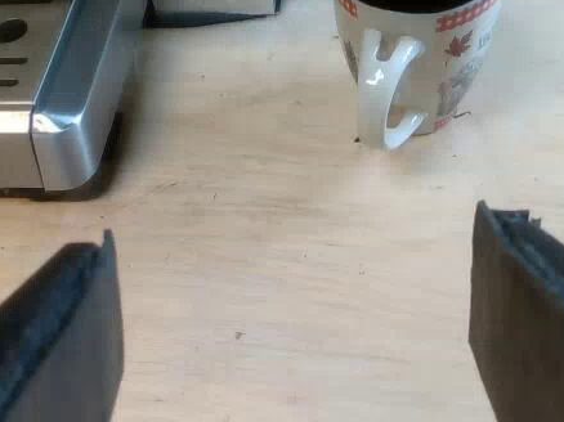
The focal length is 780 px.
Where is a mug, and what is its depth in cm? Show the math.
Location: (421, 23)
Edge pixels: (339, 33), (499, 13)
Size in pixels = √((499 - 339)² + (33 - 13)²) = 161 px
True size ≈ 7.4 cm
Distance = focal length × true size / size in pixels = 780 × 7.4 / 161 = 35.9 cm
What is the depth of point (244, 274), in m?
0.381
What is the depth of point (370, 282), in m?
0.371
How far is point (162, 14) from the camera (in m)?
0.502
